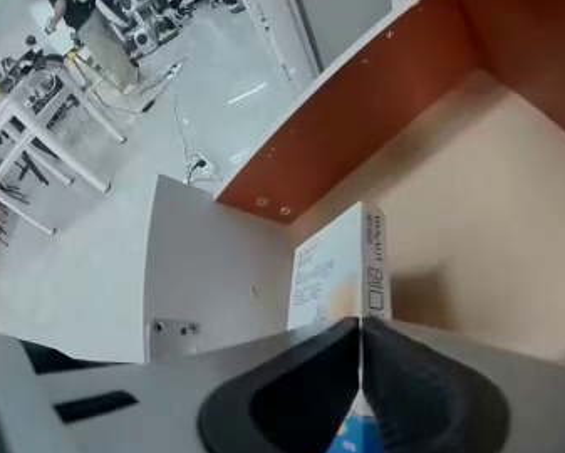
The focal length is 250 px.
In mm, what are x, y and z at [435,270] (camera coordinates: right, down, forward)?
(119, 39, 176)

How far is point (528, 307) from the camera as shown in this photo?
0.118 meters

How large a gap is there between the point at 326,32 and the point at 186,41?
3.167m

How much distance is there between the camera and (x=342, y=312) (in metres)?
0.128

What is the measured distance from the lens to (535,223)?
121 mm

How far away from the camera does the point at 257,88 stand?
1430 mm

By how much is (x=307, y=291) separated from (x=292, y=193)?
13.3cm

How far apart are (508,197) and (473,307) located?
9.0 centimetres

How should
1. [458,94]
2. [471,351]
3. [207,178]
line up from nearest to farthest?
[471,351]
[458,94]
[207,178]

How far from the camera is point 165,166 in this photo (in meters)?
1.497

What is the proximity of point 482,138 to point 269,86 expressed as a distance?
1.459m

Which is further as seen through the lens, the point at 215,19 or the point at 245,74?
the point at 215,19

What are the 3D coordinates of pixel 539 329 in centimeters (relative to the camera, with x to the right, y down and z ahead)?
(16.6, 8.0, 11.0)

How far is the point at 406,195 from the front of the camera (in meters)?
0.205

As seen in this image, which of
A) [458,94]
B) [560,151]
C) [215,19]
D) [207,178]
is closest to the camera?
[560,151]

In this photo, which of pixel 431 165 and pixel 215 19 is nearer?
pixel 431 165

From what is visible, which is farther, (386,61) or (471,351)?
(386,61)

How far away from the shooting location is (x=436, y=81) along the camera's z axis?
0.173 meters

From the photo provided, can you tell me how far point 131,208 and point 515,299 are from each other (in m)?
1.725

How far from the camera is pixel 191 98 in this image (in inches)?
69.82

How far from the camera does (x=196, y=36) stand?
8.624ft

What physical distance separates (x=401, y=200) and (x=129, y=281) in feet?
4.661

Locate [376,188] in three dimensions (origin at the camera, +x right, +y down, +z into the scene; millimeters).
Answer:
(89, -36, 228)
